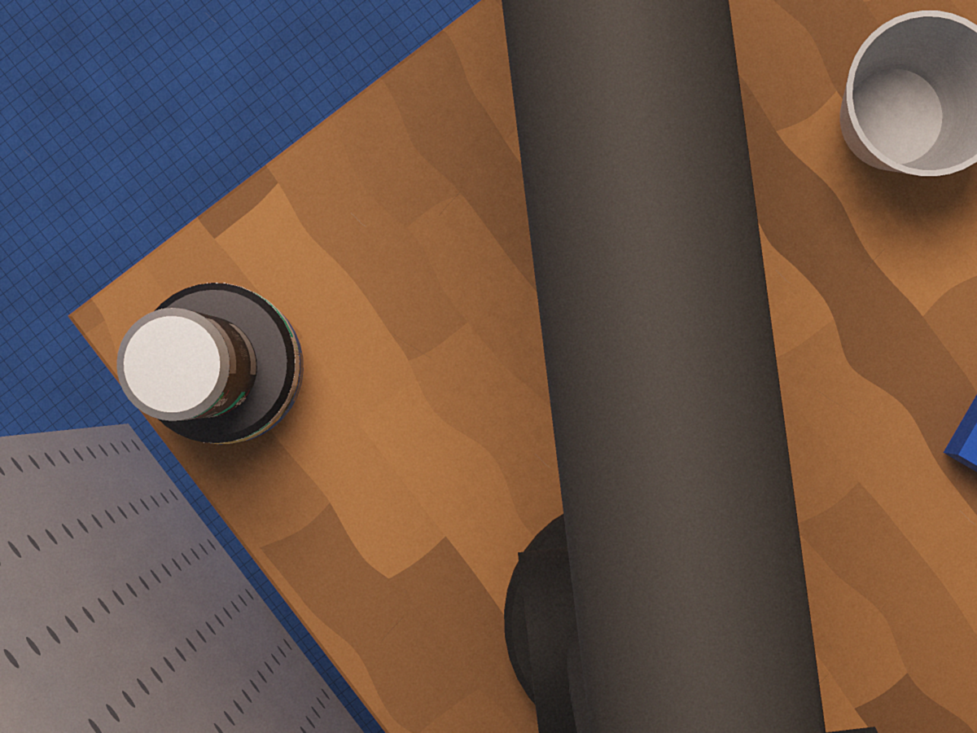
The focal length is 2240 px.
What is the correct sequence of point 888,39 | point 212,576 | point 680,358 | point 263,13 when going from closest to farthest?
1. point 680,358
2. point 888,39
3. point 212,576
4. point 263,13

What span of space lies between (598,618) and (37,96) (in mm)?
1554

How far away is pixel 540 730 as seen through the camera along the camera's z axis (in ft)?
3.583

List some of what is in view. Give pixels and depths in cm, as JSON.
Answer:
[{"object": "cup", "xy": [914, 95], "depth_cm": 125.1}]

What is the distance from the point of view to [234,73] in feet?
7.179

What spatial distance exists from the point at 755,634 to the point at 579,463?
8.2 cm

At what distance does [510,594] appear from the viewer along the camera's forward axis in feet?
4.003

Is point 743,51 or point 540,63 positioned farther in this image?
point 743,51

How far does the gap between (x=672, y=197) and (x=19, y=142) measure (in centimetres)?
153.9

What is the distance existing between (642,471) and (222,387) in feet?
1.182

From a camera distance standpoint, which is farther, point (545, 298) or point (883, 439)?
point (883, 439)

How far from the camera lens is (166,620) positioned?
5.568 ft

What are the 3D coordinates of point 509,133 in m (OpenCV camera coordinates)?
(0.012, -0.130, 1.255)

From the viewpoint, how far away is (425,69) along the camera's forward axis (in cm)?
125.5

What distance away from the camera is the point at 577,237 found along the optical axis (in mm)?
755

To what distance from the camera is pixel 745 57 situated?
1255 millimetres

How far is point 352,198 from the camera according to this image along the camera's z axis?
49.39 inches

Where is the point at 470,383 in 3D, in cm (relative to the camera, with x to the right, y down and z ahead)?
(-1.0, 0.9, 125.4)
